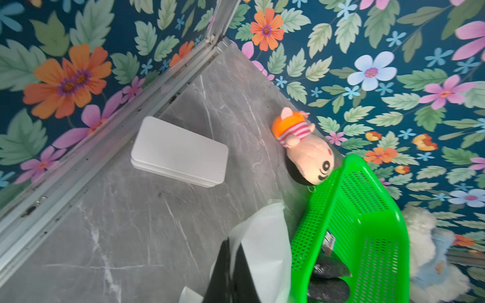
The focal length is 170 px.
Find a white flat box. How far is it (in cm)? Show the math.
Position in the image: (178, 151)
Edge pixels: (135, 140), (226, 167)
Size in pixels = sqrt((226 - 135)**2 + (167 - 140)**2) = 95 px
Physical size ~ 13.7 cm
Depth = focal length * physical size / size in pixels = 170 * 13.7 / 95 = 24.5 cm
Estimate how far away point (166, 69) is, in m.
0.372
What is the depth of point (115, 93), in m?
0.280
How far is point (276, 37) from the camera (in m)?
0.437
